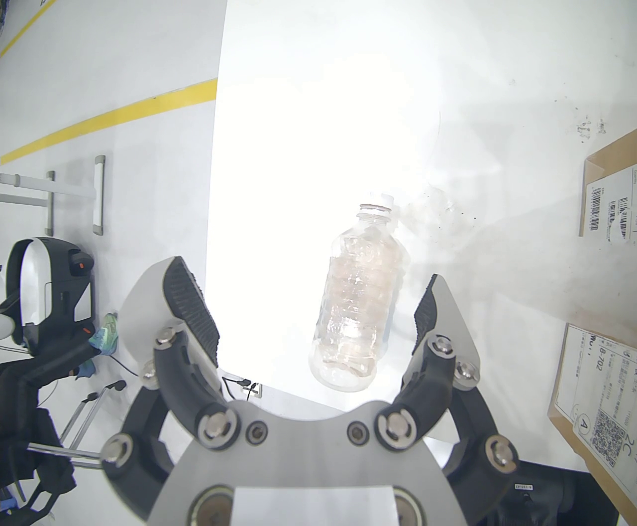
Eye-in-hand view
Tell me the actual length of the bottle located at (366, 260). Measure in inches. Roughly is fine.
7
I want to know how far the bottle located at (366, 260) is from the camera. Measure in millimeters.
209
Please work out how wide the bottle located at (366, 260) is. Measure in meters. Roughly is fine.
0.06
